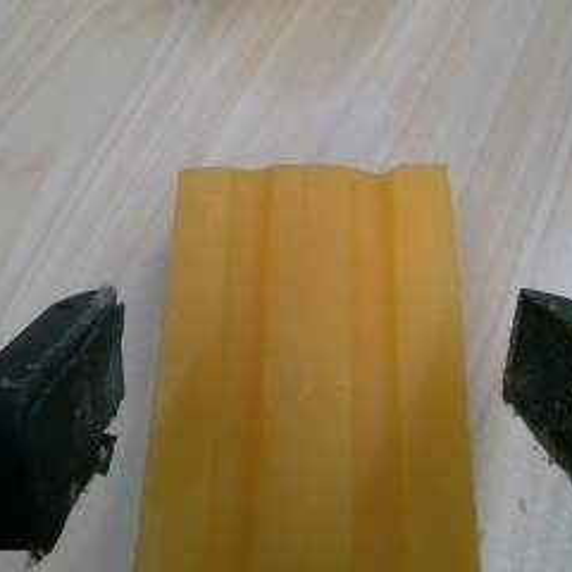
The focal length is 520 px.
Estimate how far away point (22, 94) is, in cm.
19.1
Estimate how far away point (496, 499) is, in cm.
13.3
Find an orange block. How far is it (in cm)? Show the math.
Location: (308, 470)
Edges: (160, 369), (463, 369)
Size in the image = 463 − 160 = 303 px
Physical size ≈ 6.8 cm
Distance from the camera = focal length × physical size ÷ size in the image = 520 × 6.8 ÷ 303 = 11.7 cm
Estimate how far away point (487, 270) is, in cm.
15.3
